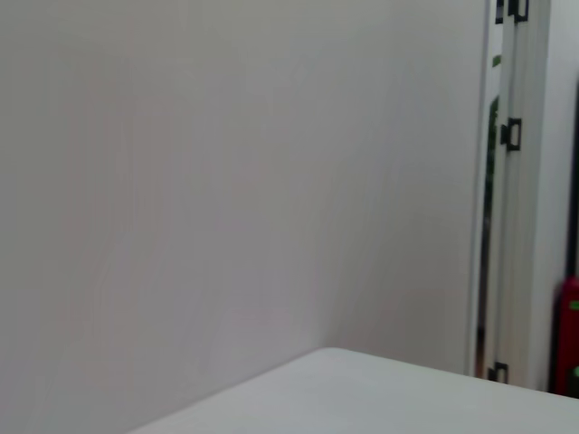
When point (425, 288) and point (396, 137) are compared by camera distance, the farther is point (425, 288).
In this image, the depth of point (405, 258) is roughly 102.6 cm.
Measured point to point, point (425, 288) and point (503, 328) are 120.3 cm apart.
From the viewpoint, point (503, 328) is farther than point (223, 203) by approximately 156.5 cm.
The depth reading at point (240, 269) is 61.2 cm.
